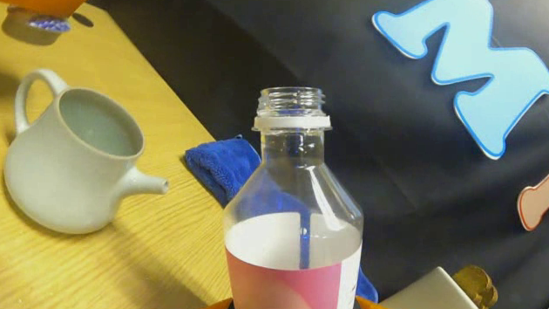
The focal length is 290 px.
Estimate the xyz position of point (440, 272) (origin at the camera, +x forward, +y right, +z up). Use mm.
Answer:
(351, 271, -213)

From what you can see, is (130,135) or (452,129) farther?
(452,129)

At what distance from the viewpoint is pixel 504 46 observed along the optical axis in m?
0.37

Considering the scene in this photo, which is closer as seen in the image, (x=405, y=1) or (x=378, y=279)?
(x=405, y=1)

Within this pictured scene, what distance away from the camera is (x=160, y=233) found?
0.21 m

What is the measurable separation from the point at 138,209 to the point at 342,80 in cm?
35.8

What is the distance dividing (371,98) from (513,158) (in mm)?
326

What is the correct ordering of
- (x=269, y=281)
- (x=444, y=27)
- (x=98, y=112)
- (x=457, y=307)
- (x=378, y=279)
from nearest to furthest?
1. (x=269, y=281)
2. (x=98, y=112)
3. (x=457, y=307)
4. (x=444, y=27)
5. (x=378, y=279)

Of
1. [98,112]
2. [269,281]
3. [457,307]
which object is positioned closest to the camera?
[269,281]

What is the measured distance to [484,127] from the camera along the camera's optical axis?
39.2cm

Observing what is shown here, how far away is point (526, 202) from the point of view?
15.52 inches

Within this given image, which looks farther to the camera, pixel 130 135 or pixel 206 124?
pixel 206 124

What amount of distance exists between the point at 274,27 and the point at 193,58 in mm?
154

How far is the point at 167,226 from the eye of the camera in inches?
8.76

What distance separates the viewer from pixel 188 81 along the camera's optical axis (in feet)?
1.52

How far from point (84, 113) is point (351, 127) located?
1.225 ft

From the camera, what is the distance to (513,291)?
406 mm

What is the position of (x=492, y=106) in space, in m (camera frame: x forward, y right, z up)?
(0.386, 0.398, 0.114)

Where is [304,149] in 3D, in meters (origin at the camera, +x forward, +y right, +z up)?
(0.104, 0.011, 0.002)

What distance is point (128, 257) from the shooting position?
0.16 meters

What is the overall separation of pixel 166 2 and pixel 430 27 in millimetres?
505

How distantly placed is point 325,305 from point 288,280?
0.02 m

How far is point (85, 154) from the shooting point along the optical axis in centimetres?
10.9
